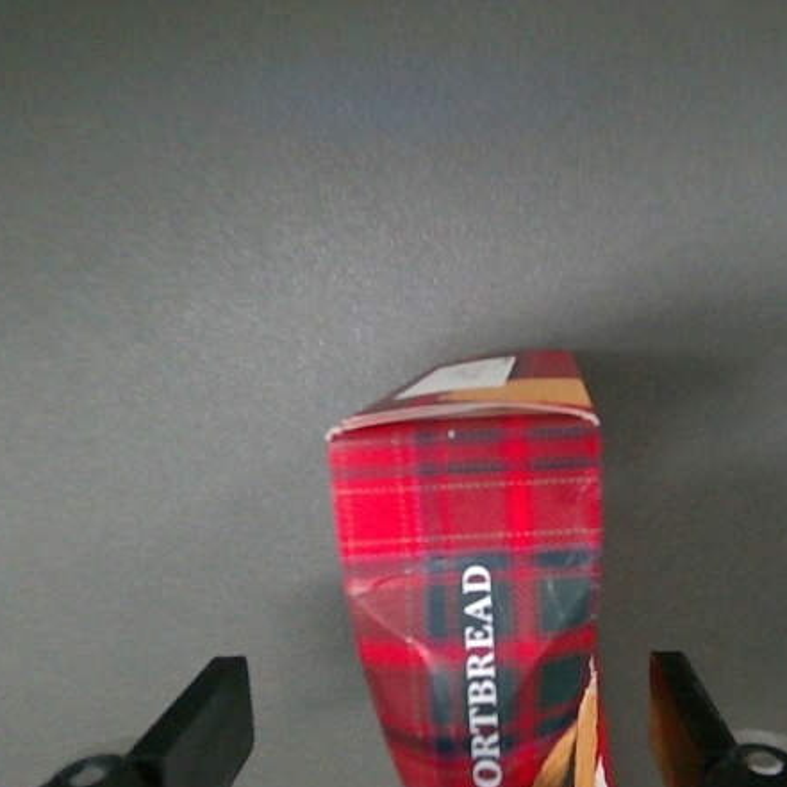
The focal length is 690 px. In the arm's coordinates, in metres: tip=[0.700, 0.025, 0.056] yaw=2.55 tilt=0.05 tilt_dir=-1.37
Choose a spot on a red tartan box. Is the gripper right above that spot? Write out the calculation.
Red tartan box: pixel (468, 588)
Going straight down, the gripper lands at: (444, 659)
Offset right in the picture: about 0.010 m
Offset up in the picture: about 0.036 m
Picture right, in the arm's axes = (cos(yaw), sin(yaw)) = (cos(2.55), sin(2.55)) = (-0.830, 0.558)
Picture up, in the arm's axes = (-sin(yaw), cos(yaw)) = (-0.558, -0.830)
Move = offset right * picture right + offset up * picture up = 0.010 * (-0.830, 0.558) + 0.036 * (-0.558, -0.830) = (-0.028, -0.024) m
Goal = tip + move = (0.700, 0.025) + (-0.028, -0.024) = (0.672, 0.001) m
Length of the move = sqrt((-0.028)^2 + (-0.024)^2) = 0.037 m
Lined up (within 0.02 m)? 0.037 >= 0.02, so no
